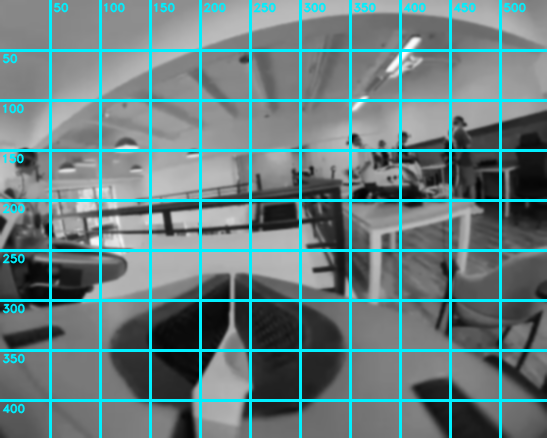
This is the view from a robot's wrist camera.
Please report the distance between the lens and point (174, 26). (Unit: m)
0.94 m.
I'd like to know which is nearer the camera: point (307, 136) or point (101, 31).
Point (101, 31).
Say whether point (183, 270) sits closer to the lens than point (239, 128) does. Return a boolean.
True
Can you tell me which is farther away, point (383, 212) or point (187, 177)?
Point (187, 177).
